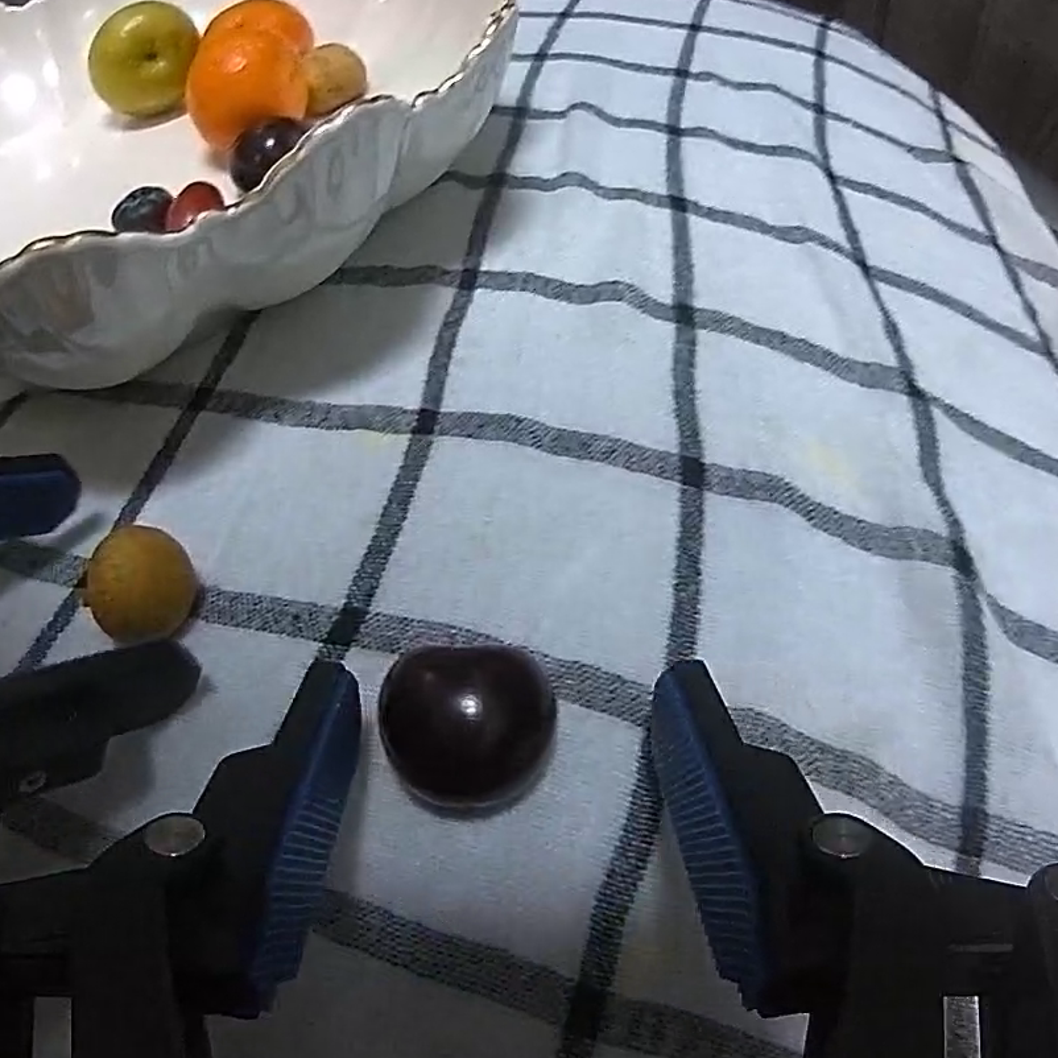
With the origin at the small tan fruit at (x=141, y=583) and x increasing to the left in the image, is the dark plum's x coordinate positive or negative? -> Negative
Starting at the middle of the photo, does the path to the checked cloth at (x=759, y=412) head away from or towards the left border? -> Away from
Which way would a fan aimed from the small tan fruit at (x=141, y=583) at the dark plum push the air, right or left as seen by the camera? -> Right
